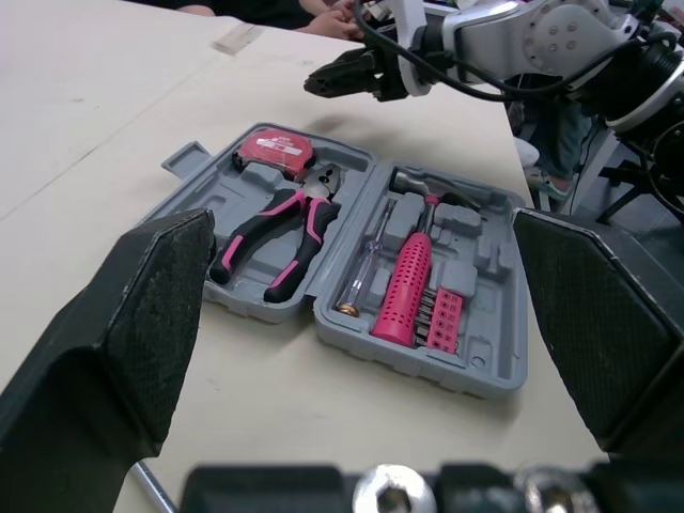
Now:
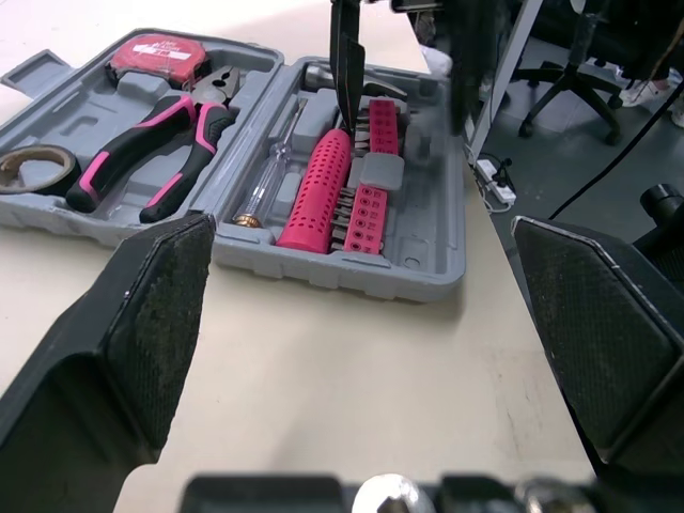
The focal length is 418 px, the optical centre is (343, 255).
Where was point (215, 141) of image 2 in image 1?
[322, 233]
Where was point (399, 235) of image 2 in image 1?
[468, 335]
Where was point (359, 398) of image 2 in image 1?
hidden
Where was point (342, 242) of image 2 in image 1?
[425, 338]
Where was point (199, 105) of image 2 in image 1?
[309, 198]
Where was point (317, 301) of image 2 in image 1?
[397, 384]
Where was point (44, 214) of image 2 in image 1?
hidden
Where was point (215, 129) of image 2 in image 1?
[322, 222]
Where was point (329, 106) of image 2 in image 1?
[414, 210]
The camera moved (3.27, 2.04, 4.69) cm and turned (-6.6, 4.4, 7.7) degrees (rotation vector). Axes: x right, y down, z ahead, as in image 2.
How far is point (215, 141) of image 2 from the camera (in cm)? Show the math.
Same point in image 1: (322, 233)
Lens distortion: small
Without the rotation = (322, 233) rotated by (6.6, -4.4, -7.7) degrees = (283, 189)
Parallax in x = 283 - 215 = 68 px
Pixels from centre = 283 - 343 = -60 px
Depth = (focal length * move right - pixels from centre * move ahead) / parallax = (418 * 3.27 - (-60) * 4.69) / 68 = (1366.86 - (-281.4)) / 68 = 1648.26 / 68 = 24.2 cm
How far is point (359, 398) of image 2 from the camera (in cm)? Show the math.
Same point in image 1: hidden, so can't triangulate
Estimated depth ~ 16.9 cm
